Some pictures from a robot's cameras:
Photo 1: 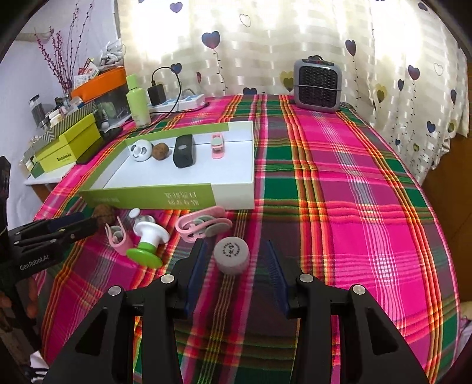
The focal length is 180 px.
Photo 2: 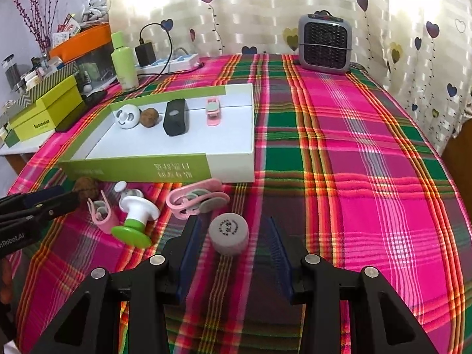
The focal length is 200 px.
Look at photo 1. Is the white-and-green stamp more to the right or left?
Left.

